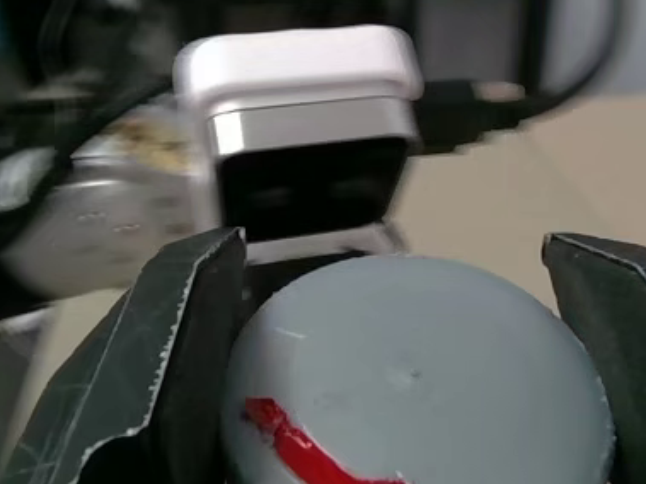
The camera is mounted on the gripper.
[request] what is distance of the surface at (x=536, y=386) to the camera
Roughly is fine.
[reply] 78mm.
[request] Depth of the surface at (x=282, y=396) from the viewer? Roughly is fine.
[reply] 78mm.
[request] The surface at (x=602, y=346) — depth? Roughly is fine.
[reply] 85mm.
[request] Could you estimate how far the surface at (x=375, y=343) is from the camera? Roughly is fine.
[reply] 82mm.
